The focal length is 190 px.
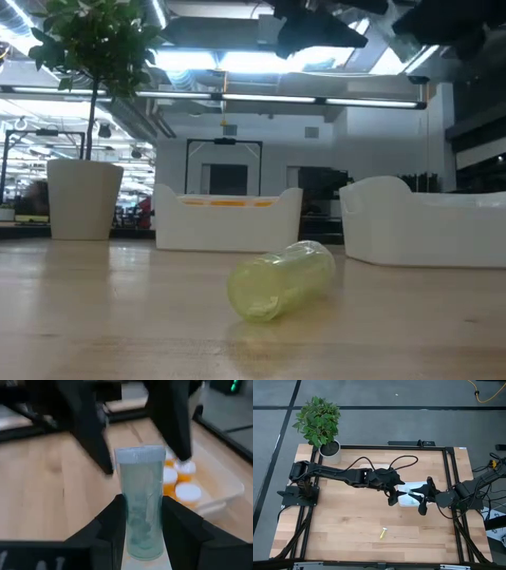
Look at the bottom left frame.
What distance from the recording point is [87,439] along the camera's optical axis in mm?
108

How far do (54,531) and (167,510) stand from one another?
318mm

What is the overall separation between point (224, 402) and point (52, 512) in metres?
3.365

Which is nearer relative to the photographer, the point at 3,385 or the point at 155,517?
the point at 155,517

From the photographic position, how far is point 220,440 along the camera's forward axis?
584 millimetres

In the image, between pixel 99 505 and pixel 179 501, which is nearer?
pixel 179 501

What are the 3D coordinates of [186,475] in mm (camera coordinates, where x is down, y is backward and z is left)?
(1, -371, -119)

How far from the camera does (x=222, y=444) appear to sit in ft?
1.878

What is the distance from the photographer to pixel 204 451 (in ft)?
1.384

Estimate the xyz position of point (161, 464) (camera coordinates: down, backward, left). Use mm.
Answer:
(-6, -101, -19)

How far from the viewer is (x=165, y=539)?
95mm

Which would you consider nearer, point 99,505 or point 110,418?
point 99,505

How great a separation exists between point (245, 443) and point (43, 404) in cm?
246.7

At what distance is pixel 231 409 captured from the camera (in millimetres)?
2778

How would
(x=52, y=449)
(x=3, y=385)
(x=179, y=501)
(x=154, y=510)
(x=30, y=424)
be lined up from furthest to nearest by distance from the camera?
(x=30, y=424) → (x=52, y=449) → (x=179, y=501) → (x=3, y=385) → (x=154, y=510)

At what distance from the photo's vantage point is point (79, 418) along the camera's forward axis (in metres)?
0.107

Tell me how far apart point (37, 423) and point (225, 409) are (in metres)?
2.933

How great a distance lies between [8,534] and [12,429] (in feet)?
1.367

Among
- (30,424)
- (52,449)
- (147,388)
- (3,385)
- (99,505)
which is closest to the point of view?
(3,385)

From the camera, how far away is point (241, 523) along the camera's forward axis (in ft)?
1.185

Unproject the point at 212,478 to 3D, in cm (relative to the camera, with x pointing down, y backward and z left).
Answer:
(0.8, -40.5, -18.8)

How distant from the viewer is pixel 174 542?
0.084 meters

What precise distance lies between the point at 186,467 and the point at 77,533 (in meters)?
0.343
